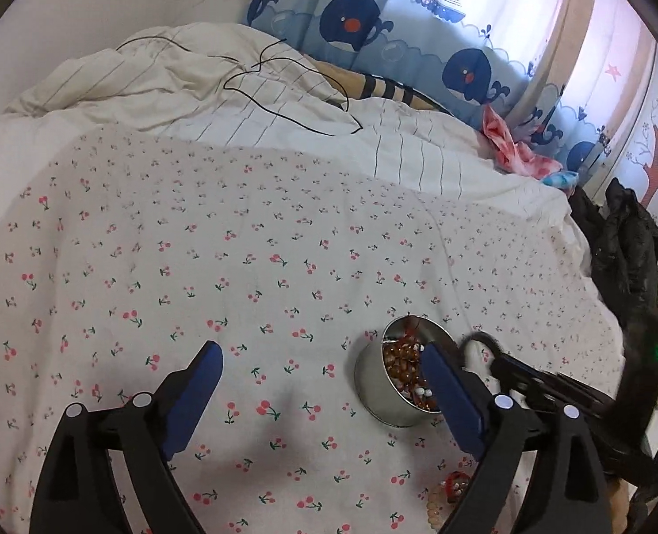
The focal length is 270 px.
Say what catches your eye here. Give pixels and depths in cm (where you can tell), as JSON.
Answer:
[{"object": "curtain", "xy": [366, 31]}, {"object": "duvet", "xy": [216, 93], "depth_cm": 50.9}]

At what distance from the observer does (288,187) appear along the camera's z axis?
383 mm

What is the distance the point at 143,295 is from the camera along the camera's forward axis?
202 mm

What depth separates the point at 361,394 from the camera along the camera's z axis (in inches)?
8.78

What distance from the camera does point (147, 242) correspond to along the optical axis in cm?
23.5

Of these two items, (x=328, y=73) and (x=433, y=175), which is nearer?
(x=433, y=175)

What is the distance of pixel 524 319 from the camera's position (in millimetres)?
344

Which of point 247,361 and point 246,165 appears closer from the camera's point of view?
point 247,361

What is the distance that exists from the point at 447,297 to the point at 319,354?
0.196 meters

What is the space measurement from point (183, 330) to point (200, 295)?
0.121 feet

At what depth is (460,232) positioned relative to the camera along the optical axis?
439 millimetres

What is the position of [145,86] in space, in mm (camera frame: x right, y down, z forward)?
(-374, -375, 372)

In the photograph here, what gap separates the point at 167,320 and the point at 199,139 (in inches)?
14.27

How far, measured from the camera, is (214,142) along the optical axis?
42.0 centimetres

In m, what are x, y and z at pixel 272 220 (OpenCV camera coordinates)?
(-0.069, -0.057, 0.325)

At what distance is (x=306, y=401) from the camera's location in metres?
0.203

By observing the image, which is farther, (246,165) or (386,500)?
(246,165)

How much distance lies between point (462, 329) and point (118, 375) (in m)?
0.367
